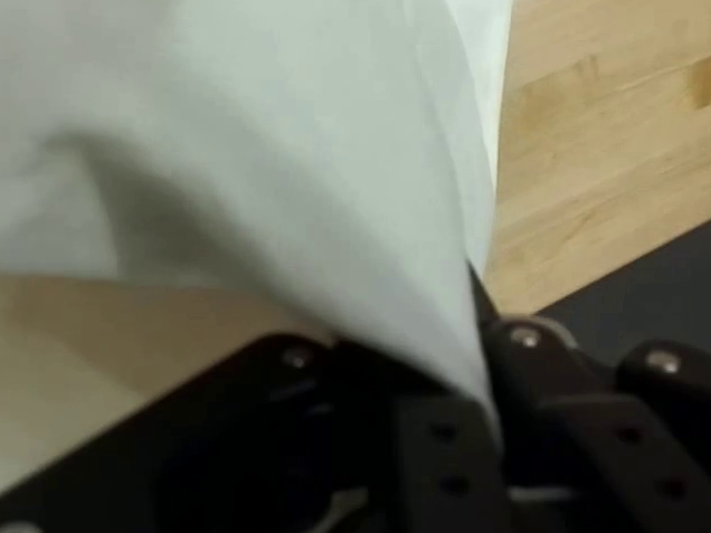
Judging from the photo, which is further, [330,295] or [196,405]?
[330,295]

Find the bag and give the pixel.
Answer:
(234,93)

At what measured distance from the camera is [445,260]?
0.133 meters

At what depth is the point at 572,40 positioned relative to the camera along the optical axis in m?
0.354

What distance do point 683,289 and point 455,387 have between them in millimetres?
1959

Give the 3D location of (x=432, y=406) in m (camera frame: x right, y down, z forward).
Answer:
(0.009, 0.017, 0.103)

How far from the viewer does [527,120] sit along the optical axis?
14.17 inches

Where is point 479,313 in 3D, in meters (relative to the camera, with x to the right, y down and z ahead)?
(0.020, 0.008, 0.137)

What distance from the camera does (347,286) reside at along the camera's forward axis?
12.7 centimetres

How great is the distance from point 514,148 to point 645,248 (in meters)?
0.117

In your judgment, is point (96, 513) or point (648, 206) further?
point (648, 206)

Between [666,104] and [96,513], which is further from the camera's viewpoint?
[666,104]

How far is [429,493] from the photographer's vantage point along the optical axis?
0.088 m

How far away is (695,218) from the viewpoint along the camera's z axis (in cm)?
44.9

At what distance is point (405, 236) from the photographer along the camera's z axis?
0.428ft

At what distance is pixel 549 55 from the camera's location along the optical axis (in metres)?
0.351

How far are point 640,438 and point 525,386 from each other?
20 mm
